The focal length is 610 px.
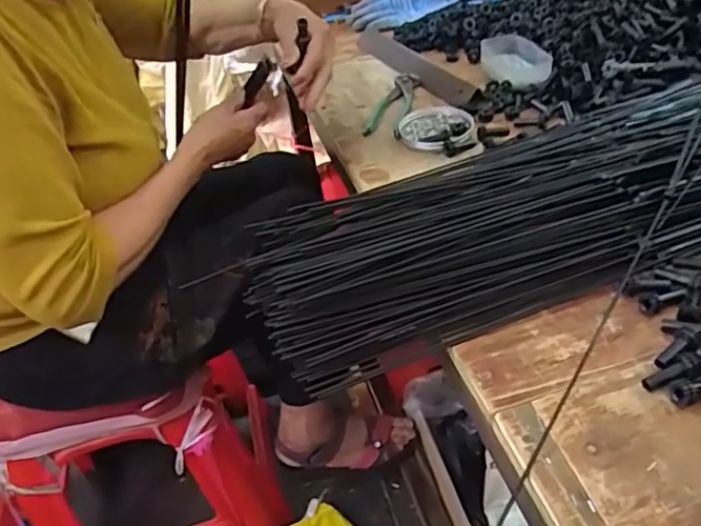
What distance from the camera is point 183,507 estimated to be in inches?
50.12

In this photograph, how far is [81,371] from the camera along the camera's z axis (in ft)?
2.442

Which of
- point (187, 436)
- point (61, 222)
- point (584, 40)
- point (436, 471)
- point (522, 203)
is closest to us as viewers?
point (522, 203)

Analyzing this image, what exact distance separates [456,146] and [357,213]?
20.0cm

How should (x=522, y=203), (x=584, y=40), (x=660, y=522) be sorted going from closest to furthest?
(x=660, y=522) → (x=522, y=203) → (x=584, y=40)

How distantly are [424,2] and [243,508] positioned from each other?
910 millimetres

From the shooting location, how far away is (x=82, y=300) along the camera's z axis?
629mm

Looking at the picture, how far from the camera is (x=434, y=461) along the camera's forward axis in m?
1.031

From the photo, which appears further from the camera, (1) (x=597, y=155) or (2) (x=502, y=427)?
(1) (x=597, y=155)

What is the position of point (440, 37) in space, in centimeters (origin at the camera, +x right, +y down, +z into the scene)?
(13.9, -34.4, 92.7)

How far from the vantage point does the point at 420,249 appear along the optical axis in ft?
1.712

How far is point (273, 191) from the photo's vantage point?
2.906ft

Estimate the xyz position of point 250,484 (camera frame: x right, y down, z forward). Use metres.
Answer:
(-0.169, 0.376, 1.047)

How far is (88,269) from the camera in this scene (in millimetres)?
617

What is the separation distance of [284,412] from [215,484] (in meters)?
0.170

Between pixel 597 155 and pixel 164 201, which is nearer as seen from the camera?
pixel 597 155

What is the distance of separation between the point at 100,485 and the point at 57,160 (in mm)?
885

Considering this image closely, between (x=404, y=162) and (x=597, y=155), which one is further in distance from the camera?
(x=404, y=162)

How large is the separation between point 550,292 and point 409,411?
0.597m

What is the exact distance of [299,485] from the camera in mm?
1124

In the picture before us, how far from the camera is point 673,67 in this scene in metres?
0.745

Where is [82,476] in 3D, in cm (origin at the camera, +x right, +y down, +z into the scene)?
(-53.6, 42.7, 125.2)

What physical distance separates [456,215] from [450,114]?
0.855 ft
